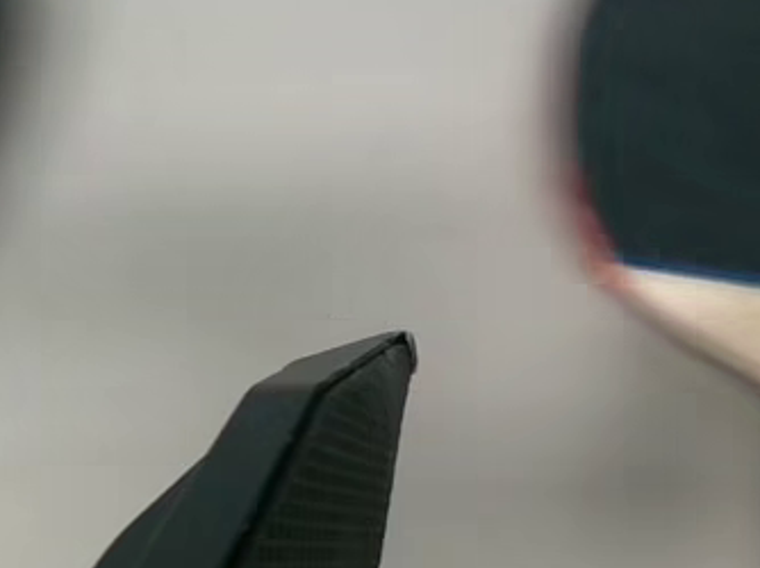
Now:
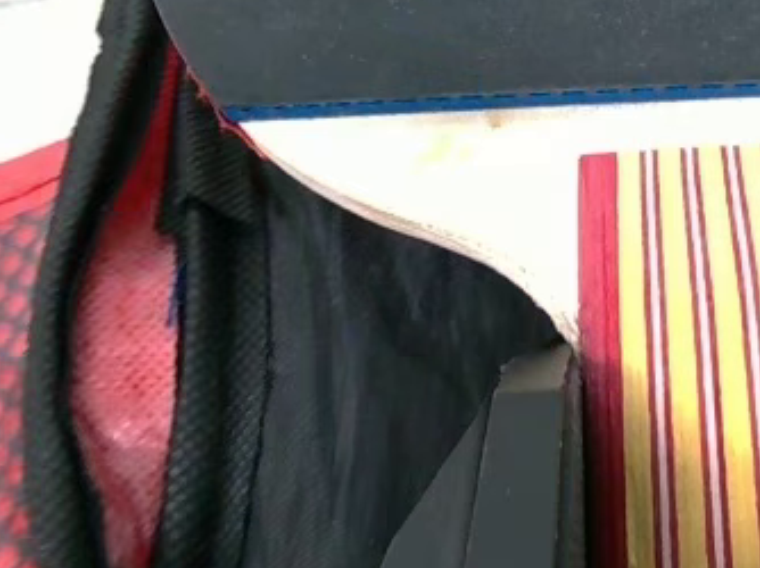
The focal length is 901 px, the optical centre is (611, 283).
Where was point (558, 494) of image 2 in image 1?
on the gripper
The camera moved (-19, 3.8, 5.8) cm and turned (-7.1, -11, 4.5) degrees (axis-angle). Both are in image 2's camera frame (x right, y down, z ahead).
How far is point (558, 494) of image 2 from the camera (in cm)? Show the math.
In image 1: it moves with the camera, so can't triangulate
Estimated depth: about 6.7 cm
